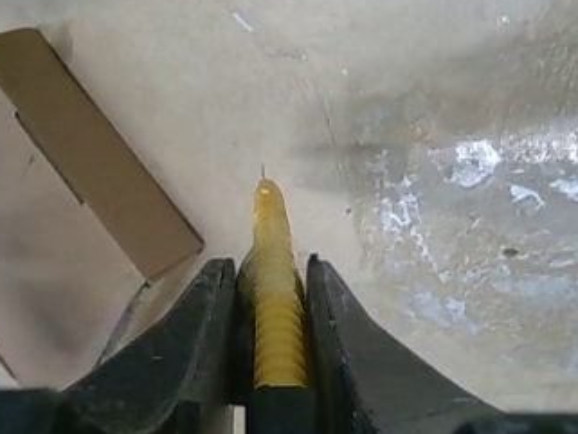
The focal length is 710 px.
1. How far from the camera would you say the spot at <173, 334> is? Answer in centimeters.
10.0 centimeters
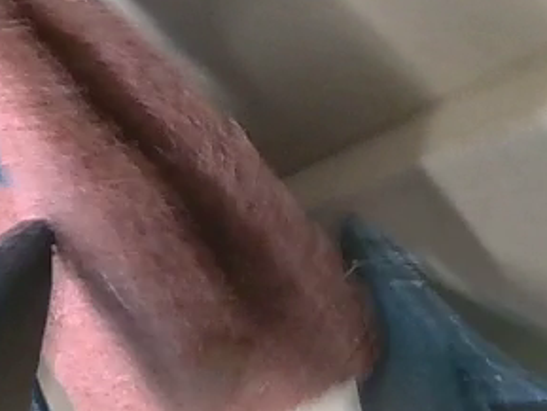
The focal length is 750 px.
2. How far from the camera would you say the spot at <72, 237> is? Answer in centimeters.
12.6 centimeters
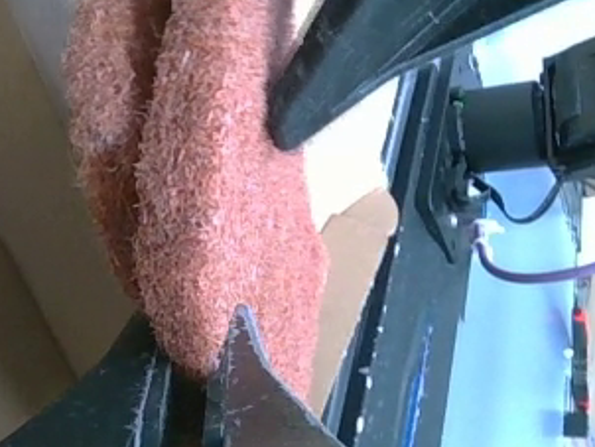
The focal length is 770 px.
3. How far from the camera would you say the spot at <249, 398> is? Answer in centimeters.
9.5 centimeters
